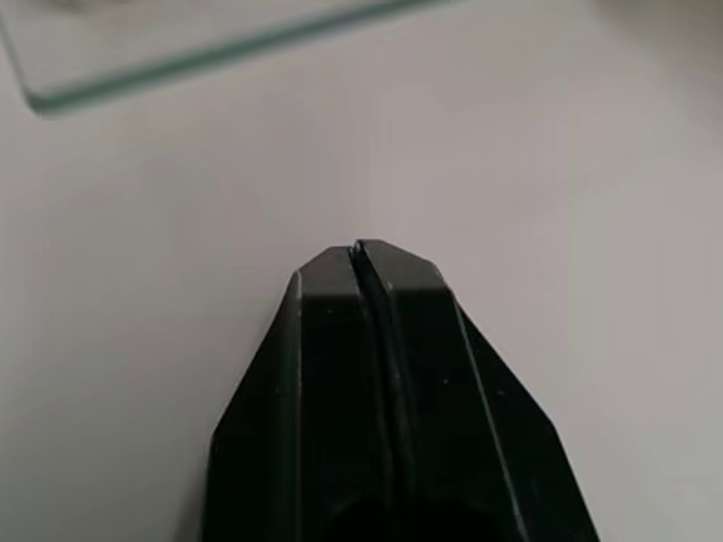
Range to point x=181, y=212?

10.4 cm

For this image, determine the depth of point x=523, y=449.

6.5 cm

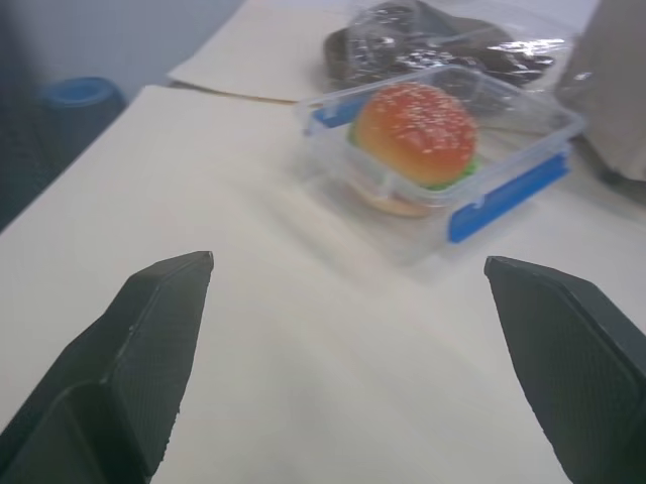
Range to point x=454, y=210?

25.9 cm

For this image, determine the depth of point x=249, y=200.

28.4 cm

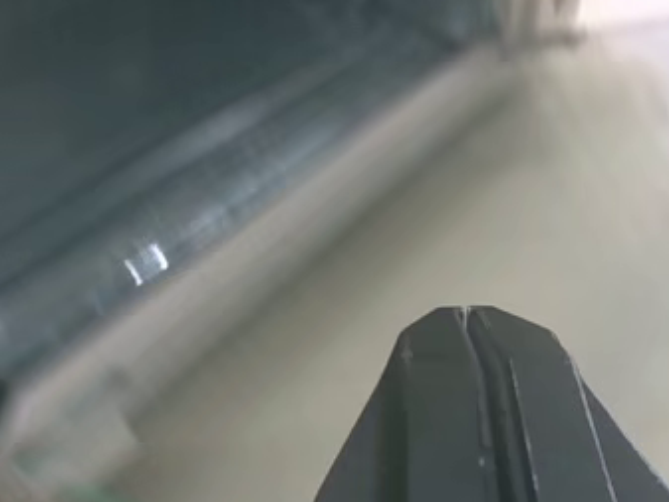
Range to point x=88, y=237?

21.1 cm

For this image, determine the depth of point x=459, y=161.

29.7 cm

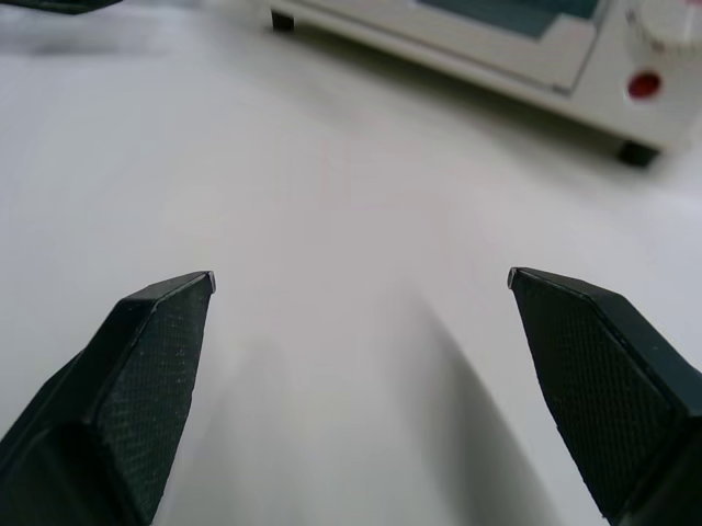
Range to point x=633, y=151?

24.4 cm

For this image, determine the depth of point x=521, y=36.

22.8 cm

